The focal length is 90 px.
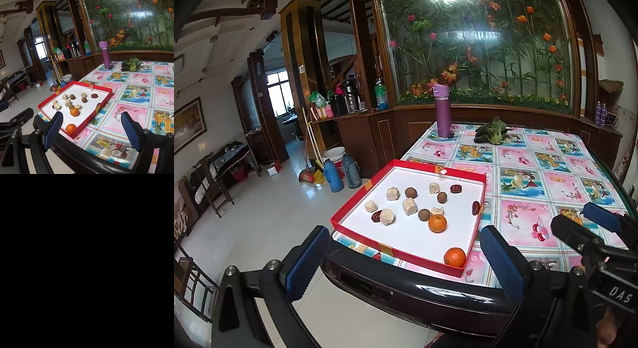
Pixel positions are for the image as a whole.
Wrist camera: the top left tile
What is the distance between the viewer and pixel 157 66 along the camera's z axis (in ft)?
1.652

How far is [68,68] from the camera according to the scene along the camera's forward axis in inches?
94.26

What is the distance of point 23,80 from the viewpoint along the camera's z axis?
138.25 inches

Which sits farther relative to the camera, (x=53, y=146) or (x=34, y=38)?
(x=34, y=38)

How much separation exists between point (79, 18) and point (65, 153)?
2.021 m

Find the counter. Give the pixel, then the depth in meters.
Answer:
(167,91), 0.289 meters

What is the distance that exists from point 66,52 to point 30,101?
5.691 ft

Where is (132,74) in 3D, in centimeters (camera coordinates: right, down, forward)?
(28.1, -8.1, 51.9)

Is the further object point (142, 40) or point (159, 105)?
point (142, 40)

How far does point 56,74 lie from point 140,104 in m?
2.305

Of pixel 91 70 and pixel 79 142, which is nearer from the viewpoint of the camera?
pixel 79 142

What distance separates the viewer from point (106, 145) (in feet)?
0.661

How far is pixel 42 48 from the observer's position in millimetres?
4905

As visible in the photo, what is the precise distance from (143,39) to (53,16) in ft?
7.181

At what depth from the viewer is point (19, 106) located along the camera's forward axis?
2.172m

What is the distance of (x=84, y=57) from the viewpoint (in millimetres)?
1632

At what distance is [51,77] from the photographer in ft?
12.185

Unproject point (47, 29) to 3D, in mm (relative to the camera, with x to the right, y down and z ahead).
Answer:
(-981, -1407, 1788)
